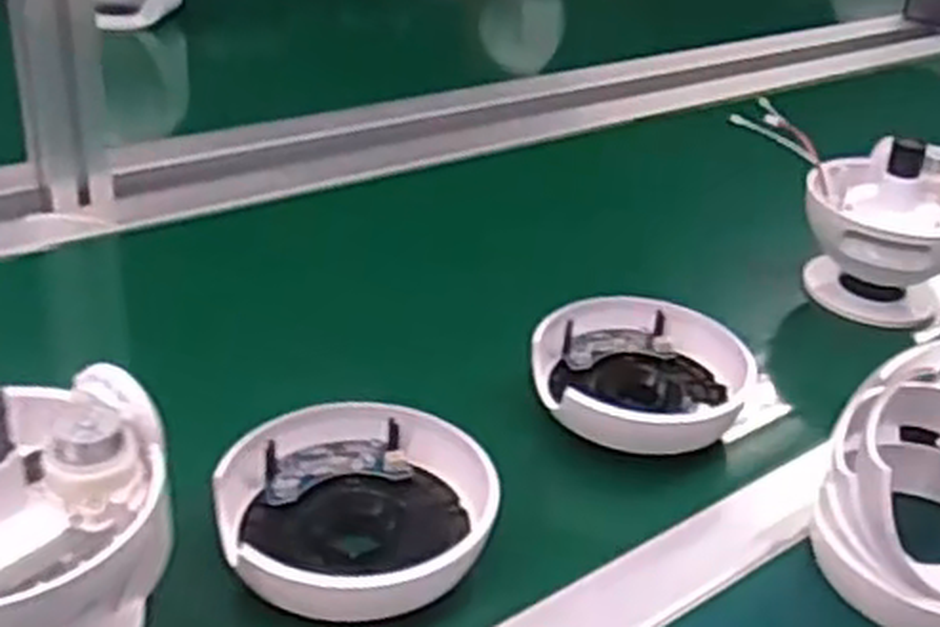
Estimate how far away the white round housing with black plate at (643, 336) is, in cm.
60.9
